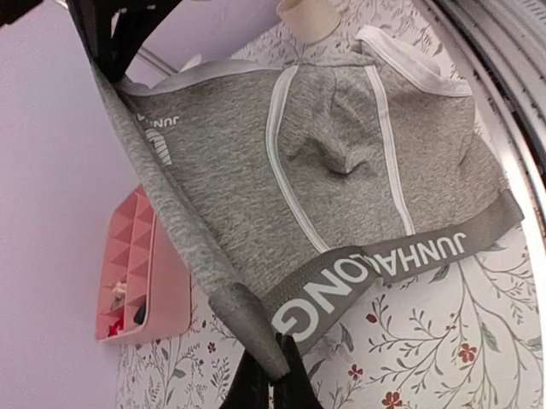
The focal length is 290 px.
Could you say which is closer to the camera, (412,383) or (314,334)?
(314,334)

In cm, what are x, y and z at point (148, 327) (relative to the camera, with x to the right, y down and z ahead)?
(-16.5, 17.3, 34.7)

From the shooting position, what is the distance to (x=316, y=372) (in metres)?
0.255

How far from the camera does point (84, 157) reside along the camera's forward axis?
23.30 inches

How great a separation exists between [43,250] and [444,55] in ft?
2.514

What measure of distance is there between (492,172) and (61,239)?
718 millimetres

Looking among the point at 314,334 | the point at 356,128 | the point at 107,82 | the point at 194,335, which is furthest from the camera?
the point at 194,335

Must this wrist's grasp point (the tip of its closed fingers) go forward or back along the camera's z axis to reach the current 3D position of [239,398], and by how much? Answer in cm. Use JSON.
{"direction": "back", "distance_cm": 3.6}

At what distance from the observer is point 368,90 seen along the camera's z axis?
0.185 m

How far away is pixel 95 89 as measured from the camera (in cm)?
64.4

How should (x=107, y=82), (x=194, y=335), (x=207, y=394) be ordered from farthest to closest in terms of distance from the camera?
1. (x=194, y=335)
2. (x=207, y=394)
3. (x=107, y=82)

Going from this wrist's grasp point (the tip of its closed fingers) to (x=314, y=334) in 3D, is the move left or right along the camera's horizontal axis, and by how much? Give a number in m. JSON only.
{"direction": "right", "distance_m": 0.018}

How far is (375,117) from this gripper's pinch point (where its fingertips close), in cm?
16.1

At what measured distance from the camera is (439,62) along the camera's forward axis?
0.970ft

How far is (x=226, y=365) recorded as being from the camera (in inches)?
12.96

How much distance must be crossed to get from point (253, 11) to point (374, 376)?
81.8 centimetres

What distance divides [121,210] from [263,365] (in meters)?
0.623

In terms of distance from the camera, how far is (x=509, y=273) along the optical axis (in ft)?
0.585

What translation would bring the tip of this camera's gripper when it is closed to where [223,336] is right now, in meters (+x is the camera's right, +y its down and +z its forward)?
(-0.063, 0.128, 0.258)

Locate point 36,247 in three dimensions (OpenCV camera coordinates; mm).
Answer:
(-477, 96, 455)

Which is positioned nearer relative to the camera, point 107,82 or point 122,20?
point 122,20

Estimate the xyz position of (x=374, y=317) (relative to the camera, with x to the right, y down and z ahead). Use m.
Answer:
(0.097, 0.109, 0.244)

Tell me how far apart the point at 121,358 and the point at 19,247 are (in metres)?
0.314

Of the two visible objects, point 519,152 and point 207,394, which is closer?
point 519,152

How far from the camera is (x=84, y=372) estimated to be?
0.448 metres

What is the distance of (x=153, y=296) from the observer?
1.205ft

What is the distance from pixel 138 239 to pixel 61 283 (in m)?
0.218
